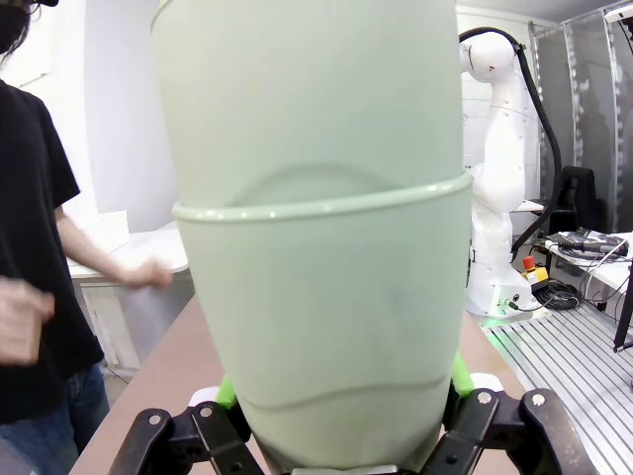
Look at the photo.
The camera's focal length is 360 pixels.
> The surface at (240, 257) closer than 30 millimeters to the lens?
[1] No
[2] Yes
1
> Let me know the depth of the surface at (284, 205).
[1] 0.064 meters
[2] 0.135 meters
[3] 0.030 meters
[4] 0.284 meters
1
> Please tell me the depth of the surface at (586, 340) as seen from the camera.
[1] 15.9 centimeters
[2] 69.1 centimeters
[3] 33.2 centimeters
2
